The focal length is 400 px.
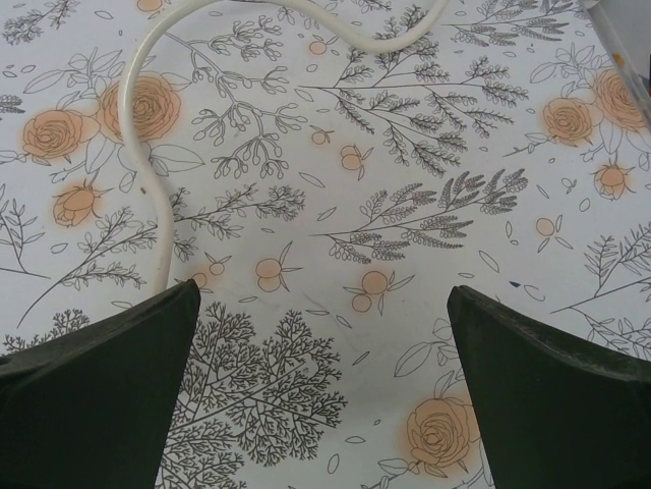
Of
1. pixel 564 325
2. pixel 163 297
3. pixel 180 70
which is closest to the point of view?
pixel 163 297

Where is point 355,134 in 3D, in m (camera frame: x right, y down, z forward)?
(0.014, -0.054, 0.201)

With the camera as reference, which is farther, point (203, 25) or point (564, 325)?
point (203, 25)

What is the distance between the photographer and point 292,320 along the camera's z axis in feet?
0.567

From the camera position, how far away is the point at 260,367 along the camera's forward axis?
6.55 inches

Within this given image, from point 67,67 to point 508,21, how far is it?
0.792 ft

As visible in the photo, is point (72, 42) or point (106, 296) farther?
point (72, 42)

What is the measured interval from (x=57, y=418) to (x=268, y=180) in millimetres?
134

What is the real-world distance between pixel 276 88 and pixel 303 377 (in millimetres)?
142

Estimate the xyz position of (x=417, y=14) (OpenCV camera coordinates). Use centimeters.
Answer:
(5.1, -13.0, 22.7)

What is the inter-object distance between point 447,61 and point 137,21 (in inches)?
6.61

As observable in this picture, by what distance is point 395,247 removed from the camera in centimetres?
18.6

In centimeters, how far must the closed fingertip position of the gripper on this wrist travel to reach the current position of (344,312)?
3.0

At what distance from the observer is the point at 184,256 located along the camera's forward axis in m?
0.177

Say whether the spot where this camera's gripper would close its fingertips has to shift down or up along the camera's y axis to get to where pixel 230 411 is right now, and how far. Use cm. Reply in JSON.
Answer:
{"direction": "down", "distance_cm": 4.9}

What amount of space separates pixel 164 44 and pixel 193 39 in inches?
0.61

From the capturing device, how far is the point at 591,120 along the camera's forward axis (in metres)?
0.215

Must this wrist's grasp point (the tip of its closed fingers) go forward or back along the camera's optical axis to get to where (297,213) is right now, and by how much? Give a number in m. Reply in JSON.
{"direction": "forward", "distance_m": 0.038}

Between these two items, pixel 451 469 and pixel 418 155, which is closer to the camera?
pixel 451 469

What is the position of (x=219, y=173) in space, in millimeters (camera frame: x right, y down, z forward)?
(-51, -33, 190)

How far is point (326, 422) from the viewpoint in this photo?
162 millimetres

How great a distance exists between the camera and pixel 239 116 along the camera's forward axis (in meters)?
0.199

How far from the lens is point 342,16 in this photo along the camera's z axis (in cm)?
22.2

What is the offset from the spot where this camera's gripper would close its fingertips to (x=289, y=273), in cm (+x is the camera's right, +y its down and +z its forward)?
(-1.5, -0.6, 2.9)

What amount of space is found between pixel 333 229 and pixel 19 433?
137 millimetres

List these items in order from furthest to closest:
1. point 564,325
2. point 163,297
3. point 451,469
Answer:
1. point 564,325
2. point 451,469
3. point 163,297

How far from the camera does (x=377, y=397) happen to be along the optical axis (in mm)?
166
